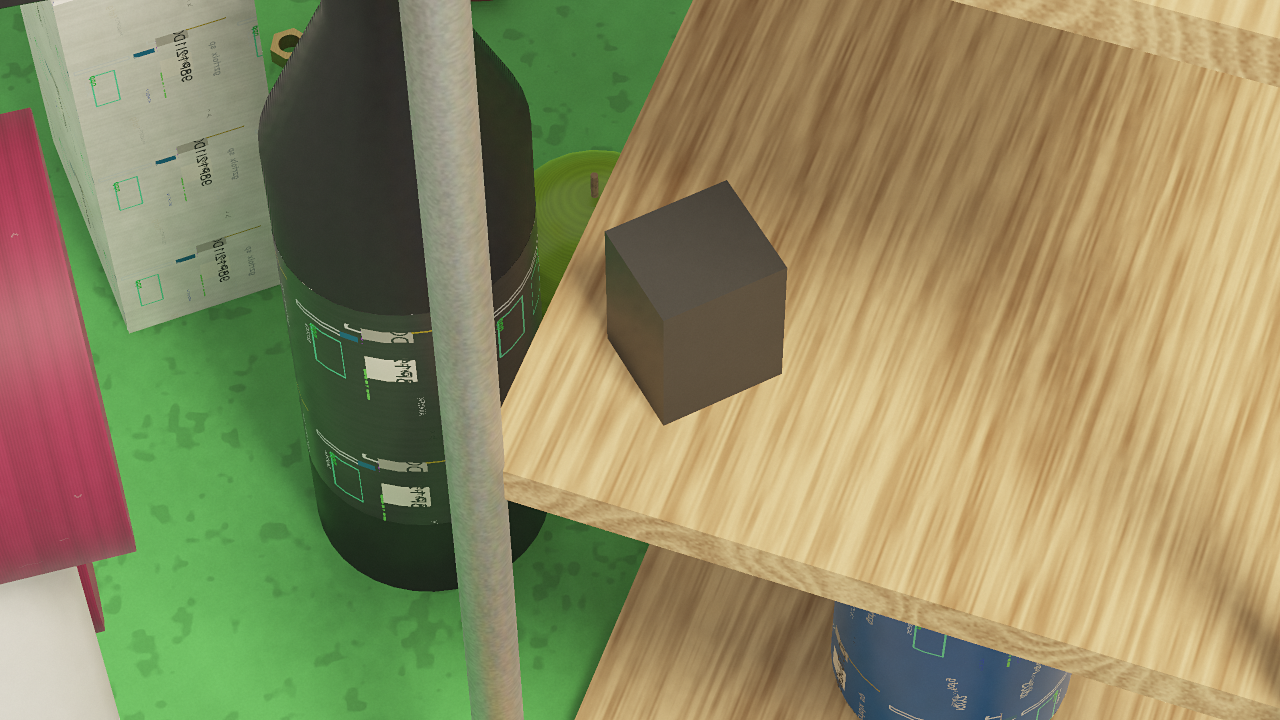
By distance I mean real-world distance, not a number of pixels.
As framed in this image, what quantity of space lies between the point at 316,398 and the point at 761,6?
0.195 m

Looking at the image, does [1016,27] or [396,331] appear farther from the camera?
[396,331]

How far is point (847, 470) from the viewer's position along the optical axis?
77.7 cm

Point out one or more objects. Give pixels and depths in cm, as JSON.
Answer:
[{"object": "block", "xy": [695, 301], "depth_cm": 75.2}]

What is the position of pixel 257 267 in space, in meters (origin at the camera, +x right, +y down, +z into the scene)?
(-0.128, -0.031, 1.086)

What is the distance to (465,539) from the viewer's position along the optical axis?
2.611ft

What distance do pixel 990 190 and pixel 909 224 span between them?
0.024 m

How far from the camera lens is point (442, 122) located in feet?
2.172

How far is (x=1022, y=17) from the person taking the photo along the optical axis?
58.5 cm

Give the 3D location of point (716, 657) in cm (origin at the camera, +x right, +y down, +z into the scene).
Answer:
(2.4, 9.2, 100.0)

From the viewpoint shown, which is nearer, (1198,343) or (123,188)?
(1198,343)

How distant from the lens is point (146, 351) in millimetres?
1083

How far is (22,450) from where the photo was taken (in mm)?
476

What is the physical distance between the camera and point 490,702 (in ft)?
2.826

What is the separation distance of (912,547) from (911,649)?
0.169 metres

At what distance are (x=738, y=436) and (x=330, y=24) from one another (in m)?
0.163

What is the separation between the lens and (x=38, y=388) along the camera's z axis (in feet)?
1.554

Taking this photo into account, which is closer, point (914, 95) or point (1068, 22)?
point (1068, 22)
